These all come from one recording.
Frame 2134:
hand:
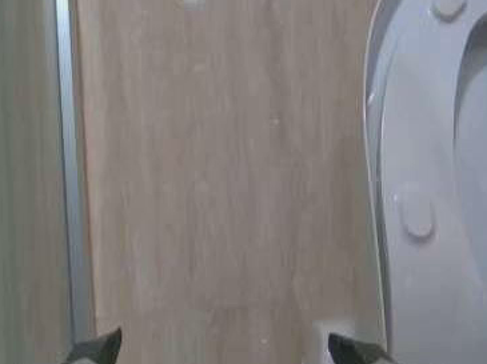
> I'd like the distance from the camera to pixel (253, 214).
Approx. 30.9 inches.
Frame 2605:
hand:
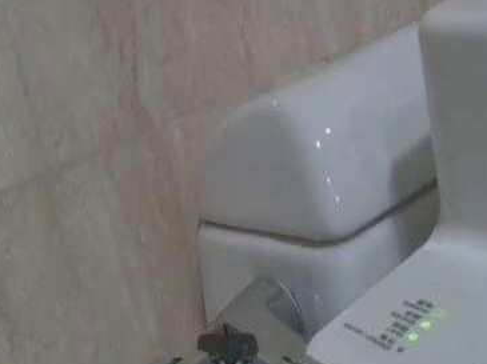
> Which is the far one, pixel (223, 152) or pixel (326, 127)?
Pixel (223, 152).
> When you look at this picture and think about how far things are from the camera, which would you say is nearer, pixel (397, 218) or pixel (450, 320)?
Pixel (450, 320).
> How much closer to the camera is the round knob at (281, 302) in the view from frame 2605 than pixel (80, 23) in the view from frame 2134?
21.2 inches.
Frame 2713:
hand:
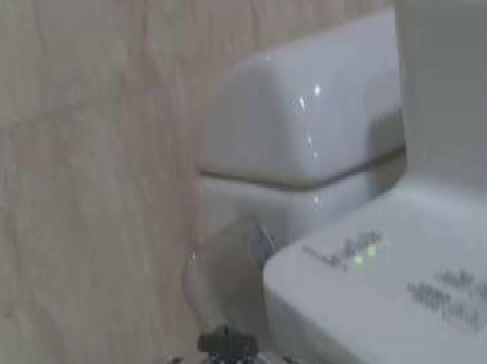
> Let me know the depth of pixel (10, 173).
Approx. 12.1 inches.
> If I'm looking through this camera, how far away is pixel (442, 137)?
Approx. 8.2 inches.
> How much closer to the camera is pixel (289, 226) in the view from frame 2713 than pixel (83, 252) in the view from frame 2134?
18.1 inches.
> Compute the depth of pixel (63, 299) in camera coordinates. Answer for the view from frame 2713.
Approx. 12.6 inches.
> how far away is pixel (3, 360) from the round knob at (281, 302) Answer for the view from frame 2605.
Approx. 7.4 inches.
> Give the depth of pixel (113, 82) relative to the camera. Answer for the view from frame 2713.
Approx. 13.8 inches.
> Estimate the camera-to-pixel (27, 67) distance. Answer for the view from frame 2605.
Approx. 11.7 inches.
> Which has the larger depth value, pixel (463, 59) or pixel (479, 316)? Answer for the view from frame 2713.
Pixel (463, 59).
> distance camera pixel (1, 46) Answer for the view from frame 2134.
Approx. 28.4 inches.
